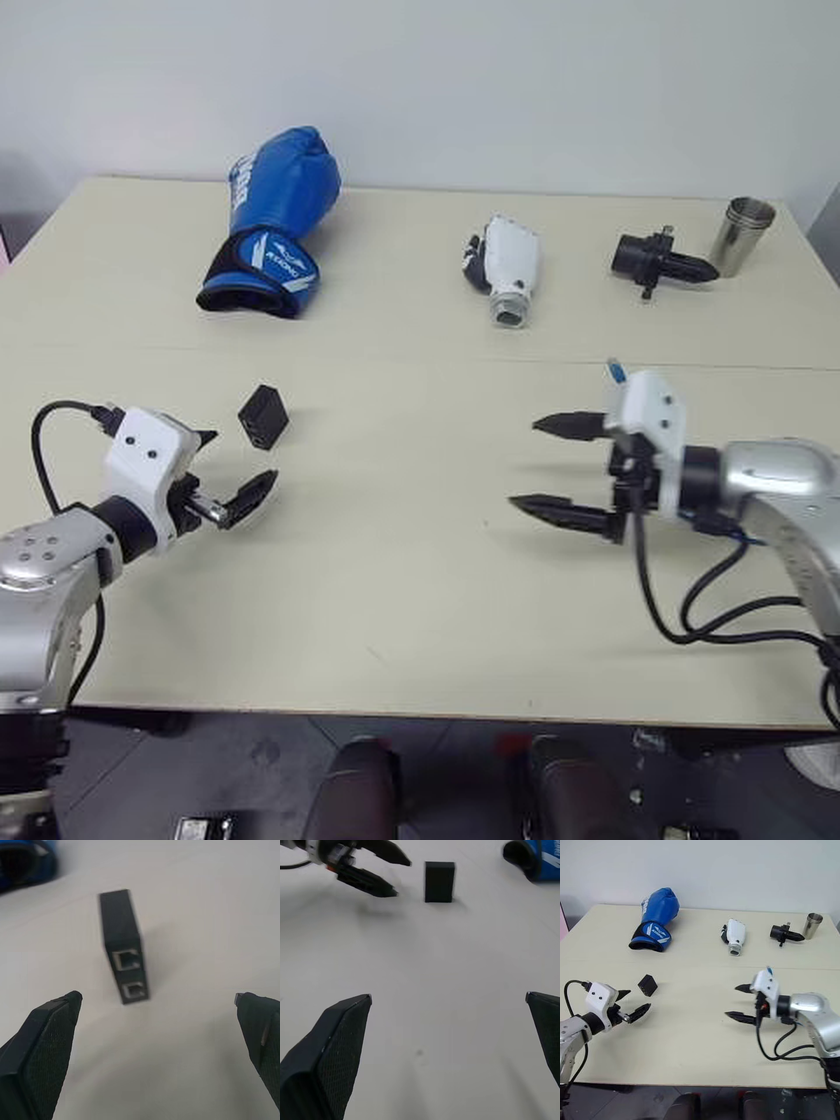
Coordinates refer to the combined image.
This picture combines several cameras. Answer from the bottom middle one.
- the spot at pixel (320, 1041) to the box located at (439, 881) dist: 301 mm.
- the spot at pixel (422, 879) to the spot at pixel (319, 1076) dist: 384 mm.
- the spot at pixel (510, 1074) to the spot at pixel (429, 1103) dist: 62 mm.
